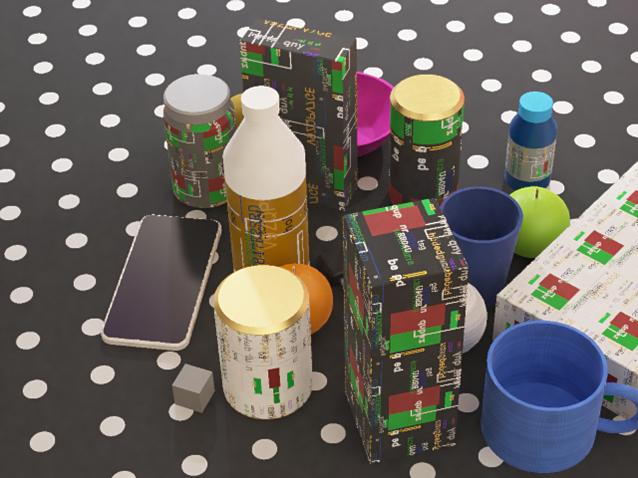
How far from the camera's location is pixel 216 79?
119.1 centimetres

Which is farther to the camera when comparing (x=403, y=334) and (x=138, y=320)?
(x=138, y=320)

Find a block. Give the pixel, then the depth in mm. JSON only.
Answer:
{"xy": [193, 387], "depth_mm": 1047}

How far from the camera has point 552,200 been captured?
1150 millimetres

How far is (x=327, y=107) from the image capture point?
3.777ft

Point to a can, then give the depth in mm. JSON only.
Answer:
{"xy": [425, 138], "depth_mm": 1154}

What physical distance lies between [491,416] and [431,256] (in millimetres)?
171

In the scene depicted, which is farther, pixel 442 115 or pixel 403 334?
pixel 442 115

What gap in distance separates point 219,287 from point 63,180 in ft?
1.076

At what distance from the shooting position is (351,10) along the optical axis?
1.475 metres

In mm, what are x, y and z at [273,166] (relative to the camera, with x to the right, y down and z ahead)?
(-37, -59, 1054)

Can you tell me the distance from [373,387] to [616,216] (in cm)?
31.1

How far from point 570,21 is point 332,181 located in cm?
40.6

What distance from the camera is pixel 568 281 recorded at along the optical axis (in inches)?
42.42

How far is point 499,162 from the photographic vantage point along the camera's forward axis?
4.191 feet

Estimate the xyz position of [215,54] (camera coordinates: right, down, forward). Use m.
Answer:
(-0.113, -0.202, 1.420)

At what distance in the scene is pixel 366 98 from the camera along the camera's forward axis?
1325mm

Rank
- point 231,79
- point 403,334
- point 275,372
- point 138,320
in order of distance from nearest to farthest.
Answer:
point 403,334 → point 275,372 → point 138,320 → point 231,79

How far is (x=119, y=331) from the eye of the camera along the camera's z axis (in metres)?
1.116
